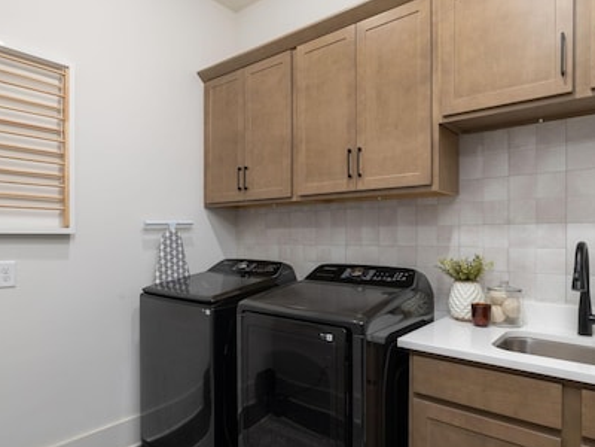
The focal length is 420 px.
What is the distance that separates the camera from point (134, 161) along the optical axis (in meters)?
2.45

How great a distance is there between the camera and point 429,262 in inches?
85.5

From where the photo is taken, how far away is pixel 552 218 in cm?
182

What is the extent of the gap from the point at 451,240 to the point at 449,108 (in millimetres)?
676

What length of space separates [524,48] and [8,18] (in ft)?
7.35

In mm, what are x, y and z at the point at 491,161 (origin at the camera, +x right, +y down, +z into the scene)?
(912, -285, 1985)

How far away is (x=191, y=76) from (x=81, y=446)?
2272 mm

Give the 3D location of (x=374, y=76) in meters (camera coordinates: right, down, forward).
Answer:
(0.36, -0.68, 1.99)

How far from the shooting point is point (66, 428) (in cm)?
210

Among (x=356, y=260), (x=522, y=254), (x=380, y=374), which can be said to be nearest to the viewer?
(x=380, y=374)

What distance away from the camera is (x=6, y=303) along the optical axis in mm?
1924

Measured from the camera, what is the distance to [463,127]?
1.94 m

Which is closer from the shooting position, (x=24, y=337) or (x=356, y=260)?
(x=24, y=337)

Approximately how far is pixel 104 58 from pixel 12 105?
0.57m

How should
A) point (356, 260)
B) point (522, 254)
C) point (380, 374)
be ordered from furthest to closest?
point (356, 260)
point (522, 254)
point (380, 374)

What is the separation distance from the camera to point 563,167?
1799 millimetres

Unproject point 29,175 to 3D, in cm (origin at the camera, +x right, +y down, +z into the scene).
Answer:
(-130, -23, 202)

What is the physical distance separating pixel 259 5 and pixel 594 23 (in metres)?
2.17

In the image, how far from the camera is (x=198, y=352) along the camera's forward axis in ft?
6.64

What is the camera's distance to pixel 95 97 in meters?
2.29

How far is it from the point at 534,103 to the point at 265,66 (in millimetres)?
1440

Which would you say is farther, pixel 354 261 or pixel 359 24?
pixel 354 261

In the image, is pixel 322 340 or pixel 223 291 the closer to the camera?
pixel 322 340
